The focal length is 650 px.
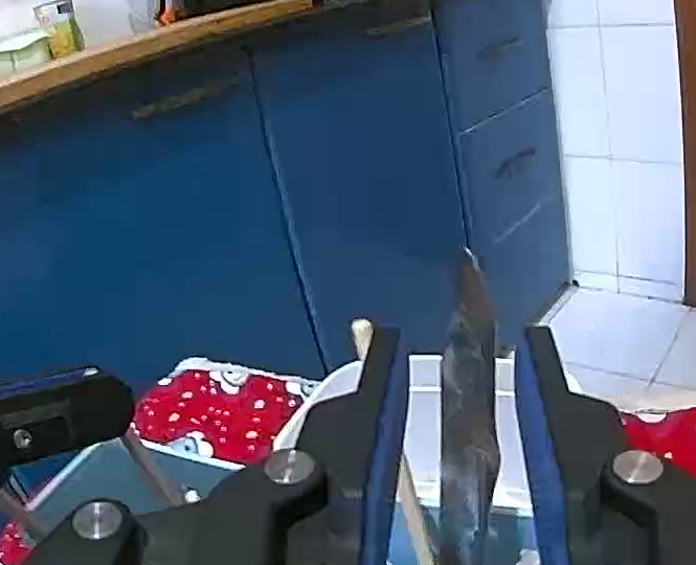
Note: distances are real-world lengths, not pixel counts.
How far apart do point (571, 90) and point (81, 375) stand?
4.398ft

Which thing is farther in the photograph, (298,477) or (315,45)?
(315,45)

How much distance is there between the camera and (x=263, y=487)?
0.082 meters

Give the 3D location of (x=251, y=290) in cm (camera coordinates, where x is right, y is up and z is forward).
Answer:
(-12.5, -1.2, 83.1)

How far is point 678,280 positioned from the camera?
1.354 meters

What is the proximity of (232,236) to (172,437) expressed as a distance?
0.385 meters

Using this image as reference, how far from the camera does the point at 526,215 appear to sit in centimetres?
131.9

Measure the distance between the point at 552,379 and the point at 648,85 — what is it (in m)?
1.292

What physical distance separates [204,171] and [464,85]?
546 mm

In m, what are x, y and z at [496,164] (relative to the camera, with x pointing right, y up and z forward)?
(0.285, 0.226, 1.198)

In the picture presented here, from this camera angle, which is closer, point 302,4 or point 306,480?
point 306,480

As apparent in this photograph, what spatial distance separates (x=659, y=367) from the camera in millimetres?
1208

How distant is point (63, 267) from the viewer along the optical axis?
63.6 cm

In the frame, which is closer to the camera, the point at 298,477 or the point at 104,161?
the point at 298,477

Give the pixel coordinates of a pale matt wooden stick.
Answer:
[411,493]

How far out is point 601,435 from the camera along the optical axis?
0.089 meters

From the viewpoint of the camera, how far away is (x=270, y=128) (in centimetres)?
79.8

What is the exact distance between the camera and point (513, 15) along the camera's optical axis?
1143 mm
